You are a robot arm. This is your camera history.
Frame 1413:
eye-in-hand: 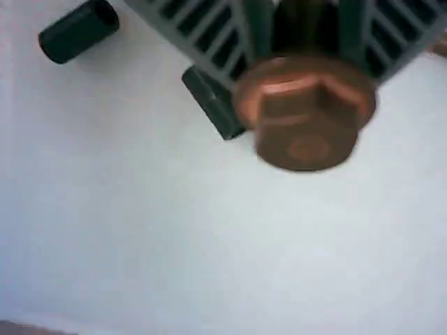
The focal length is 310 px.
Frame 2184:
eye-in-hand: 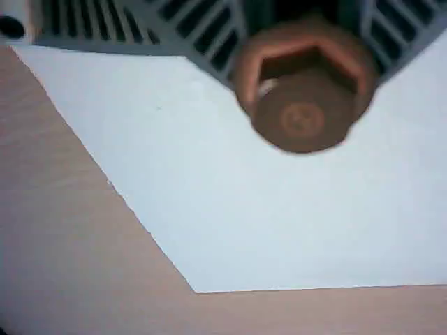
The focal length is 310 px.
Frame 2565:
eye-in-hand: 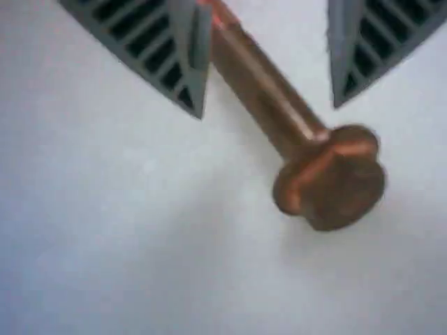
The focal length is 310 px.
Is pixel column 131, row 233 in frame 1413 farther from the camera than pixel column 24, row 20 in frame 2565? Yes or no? Yes.
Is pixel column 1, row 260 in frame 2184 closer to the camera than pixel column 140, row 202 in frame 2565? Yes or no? No.
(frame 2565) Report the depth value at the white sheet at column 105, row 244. ~18.1 centimetres.
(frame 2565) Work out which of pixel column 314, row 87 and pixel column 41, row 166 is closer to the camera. Pixel column 314, row 87.
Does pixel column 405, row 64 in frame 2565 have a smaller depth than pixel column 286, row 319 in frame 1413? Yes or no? Yes.
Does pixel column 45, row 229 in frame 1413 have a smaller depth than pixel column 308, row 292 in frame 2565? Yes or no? No.
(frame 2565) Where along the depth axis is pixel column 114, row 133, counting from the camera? ~15.1 centimetres.
